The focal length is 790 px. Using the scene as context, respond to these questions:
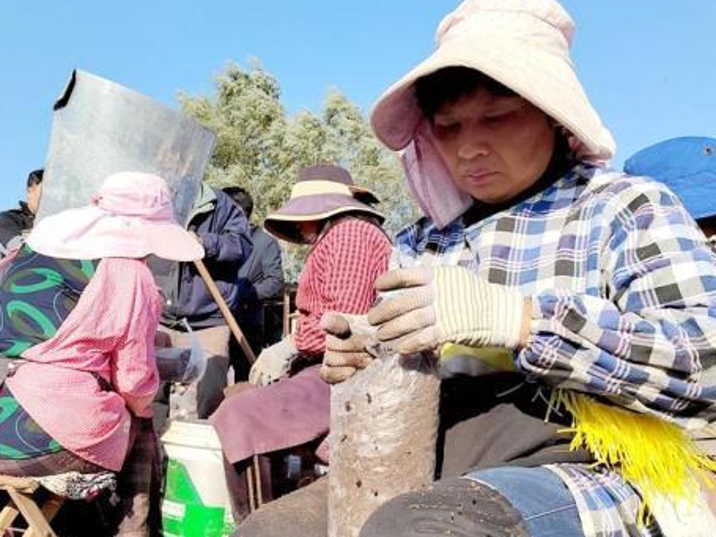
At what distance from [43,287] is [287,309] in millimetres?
4315

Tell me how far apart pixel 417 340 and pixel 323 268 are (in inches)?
80.0

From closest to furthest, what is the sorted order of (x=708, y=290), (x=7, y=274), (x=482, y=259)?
(x=708, y=290), (x=482, y=259), (x=7, y=274)

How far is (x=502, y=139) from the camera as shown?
188 centimetres

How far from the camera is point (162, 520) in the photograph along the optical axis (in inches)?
146

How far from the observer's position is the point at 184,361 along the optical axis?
431 cm

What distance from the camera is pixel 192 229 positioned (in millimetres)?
5961

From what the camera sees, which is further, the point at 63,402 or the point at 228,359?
the point at 228,359

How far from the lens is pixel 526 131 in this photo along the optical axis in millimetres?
1861

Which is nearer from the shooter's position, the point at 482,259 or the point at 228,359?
the point at 482,259

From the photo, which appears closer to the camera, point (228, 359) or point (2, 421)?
point (2, 421)

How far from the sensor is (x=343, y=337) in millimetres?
1780

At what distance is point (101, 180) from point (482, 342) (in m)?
3.35

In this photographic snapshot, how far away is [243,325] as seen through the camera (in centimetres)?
661

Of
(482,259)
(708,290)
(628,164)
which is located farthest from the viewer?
(628,164)

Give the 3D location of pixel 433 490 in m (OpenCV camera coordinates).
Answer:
(0.14, 0.41, 1.45)

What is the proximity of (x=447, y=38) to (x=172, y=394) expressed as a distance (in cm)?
360

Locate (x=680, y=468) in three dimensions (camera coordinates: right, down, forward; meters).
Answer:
(0.64, 0.40, 1.61)

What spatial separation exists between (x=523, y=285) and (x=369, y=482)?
1.83 ft

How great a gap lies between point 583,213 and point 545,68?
0.33 meters

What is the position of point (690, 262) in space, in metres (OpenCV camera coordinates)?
(0.64, -0.01, 1.59)

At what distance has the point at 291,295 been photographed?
8854 mm

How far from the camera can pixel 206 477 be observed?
3.59 m
